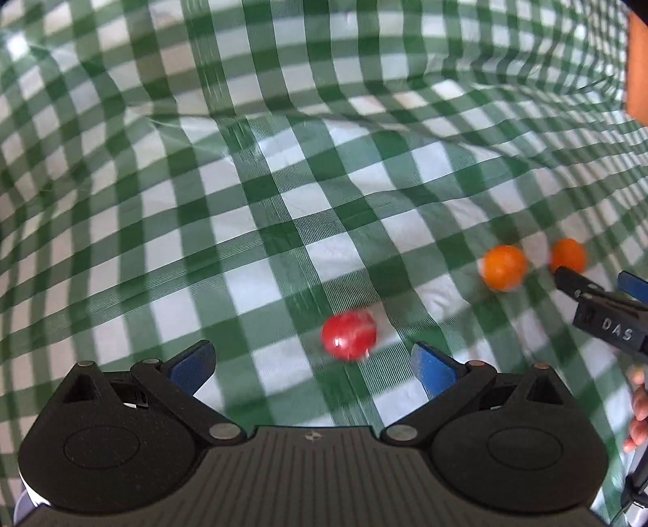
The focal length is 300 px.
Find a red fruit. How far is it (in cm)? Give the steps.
Location: (349, 333)
Endpoints: (321, 337), (376, 334)
Span in pixels = √((376 - 321)² + (337 - 334)²) = 55 px
Actual span ≈ 3.3 cm
Distance = focal length × actual span / span in pixels = 300 × 3.3 / 55 = 18.0 cm
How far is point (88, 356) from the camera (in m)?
0.18
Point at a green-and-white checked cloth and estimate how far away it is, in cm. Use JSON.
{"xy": [230, 172], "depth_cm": 24.9}
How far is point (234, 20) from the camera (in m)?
0.22
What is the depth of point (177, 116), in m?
0.24
